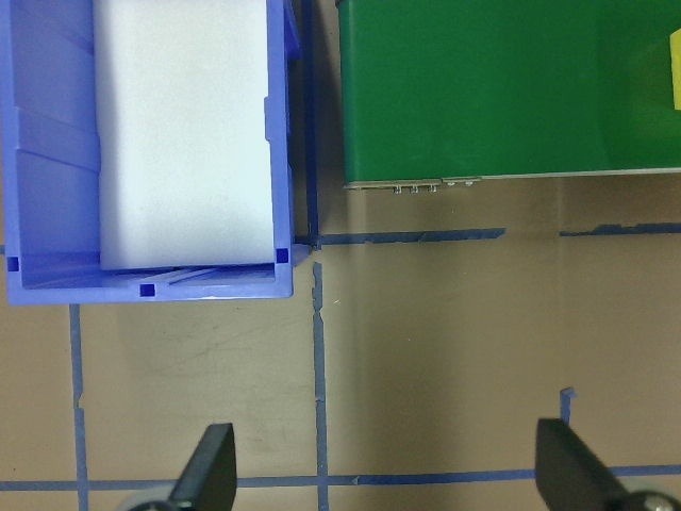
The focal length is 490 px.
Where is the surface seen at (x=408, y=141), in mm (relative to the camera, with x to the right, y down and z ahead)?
(52, -95, 406)

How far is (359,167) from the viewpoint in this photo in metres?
0.408

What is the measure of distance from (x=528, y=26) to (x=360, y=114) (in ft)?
0.506

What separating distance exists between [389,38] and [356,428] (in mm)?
360

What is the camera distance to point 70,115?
41.4 cm

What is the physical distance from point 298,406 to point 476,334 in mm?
189

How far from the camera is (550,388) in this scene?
1.583 ft

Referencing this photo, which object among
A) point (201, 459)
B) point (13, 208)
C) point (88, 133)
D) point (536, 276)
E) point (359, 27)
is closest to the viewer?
point (201, 459)

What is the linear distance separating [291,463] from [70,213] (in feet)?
1.019

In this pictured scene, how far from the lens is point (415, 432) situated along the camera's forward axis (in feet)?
1.600

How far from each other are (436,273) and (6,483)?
0.487 metres

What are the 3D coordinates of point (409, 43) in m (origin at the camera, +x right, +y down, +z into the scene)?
(0.053, -0.174, 0.402)

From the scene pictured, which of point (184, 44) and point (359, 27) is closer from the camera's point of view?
point (359, 27)

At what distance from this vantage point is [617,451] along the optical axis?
48.4 cm

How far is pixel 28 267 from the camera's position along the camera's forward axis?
363mm

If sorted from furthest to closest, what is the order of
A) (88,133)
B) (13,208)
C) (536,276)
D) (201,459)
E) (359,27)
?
(536,276), (88,133), (359,27), (13,208), (201,459)

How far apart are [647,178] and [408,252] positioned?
0.240m

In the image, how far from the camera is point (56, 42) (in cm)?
39.7

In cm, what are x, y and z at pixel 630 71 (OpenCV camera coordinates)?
(23.4, -15.0, 40.1)

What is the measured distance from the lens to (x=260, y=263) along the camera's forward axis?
451 millimetres

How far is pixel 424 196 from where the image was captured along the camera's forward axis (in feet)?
1.560

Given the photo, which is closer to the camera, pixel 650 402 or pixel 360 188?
pixel 360 188
